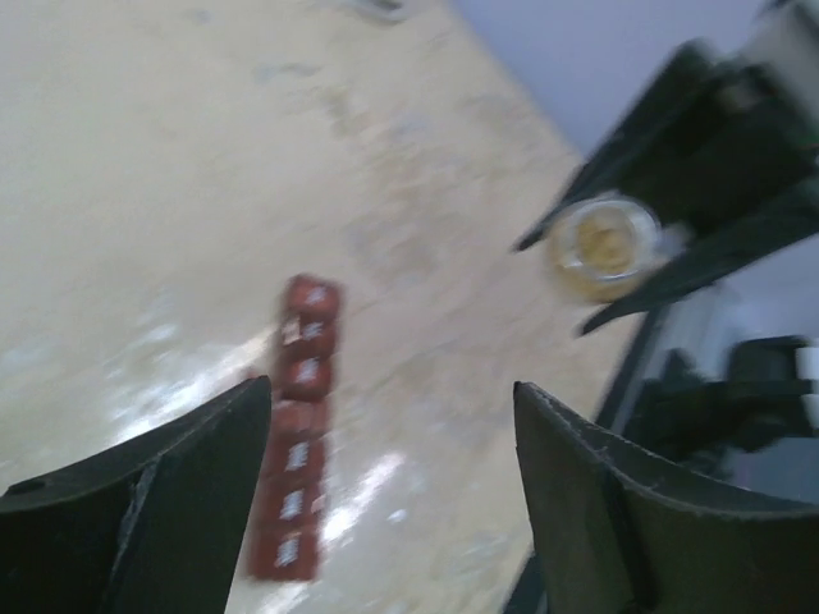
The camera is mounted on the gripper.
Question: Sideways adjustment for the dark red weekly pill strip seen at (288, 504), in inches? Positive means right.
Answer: -2.7

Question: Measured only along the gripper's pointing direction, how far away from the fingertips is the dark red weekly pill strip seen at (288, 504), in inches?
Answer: 1.2

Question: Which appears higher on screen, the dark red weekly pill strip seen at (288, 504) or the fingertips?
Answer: the fingertips

